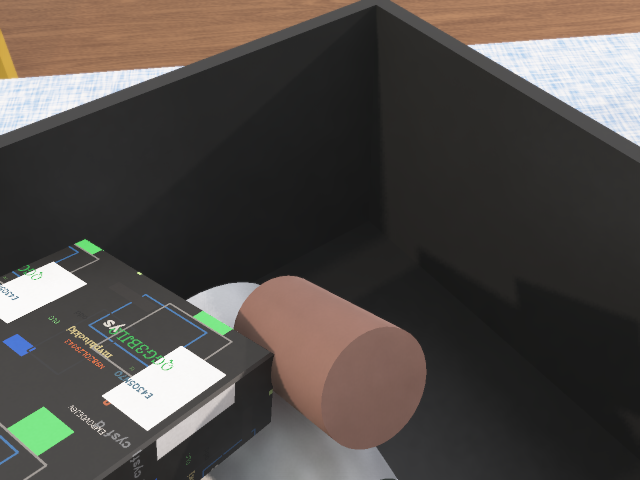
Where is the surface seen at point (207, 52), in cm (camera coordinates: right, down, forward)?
(-26.2, -43.7, 170.4)

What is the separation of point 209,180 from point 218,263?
0.046 m

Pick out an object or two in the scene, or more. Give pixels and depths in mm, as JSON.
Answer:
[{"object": "cylinder", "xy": [335, 360], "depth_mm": 178}]

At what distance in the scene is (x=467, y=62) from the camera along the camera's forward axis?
10.16 inches

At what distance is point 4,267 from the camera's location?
0.254 meters

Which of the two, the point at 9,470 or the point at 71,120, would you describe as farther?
the point at 71,120

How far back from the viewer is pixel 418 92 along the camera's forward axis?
28.9cm

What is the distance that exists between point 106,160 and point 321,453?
12.3 cm

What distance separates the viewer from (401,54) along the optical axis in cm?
28.8

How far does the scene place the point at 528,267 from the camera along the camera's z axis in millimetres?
280

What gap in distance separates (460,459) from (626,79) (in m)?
0.295

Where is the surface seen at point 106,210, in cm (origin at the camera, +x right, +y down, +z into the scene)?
(-7.8, -1.1, 26.6)

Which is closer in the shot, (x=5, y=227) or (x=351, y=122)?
(x=5, y=227)

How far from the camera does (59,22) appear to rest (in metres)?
1.821

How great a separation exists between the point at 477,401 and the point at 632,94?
25.3cm

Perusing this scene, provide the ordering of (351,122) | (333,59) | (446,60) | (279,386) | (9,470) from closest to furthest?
(9,470), (279,386), (446,60), (333,59), (351,122)

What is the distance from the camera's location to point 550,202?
0.254 meters

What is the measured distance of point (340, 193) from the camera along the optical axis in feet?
1.126
